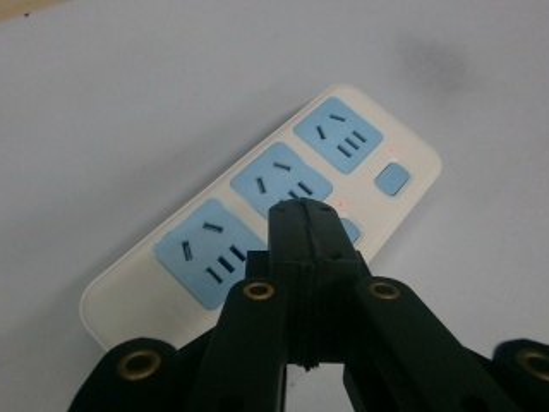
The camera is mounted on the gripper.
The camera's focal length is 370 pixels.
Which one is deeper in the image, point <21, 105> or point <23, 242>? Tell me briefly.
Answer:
Point <21, 105> is further.
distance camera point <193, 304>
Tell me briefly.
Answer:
Approximately 135 mm.
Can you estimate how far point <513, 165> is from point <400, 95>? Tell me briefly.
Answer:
Straight line: 81 mm.
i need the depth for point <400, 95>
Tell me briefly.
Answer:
About 240 mm from the camera.
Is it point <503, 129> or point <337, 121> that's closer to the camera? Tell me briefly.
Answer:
Point <337, 121>, it seems.
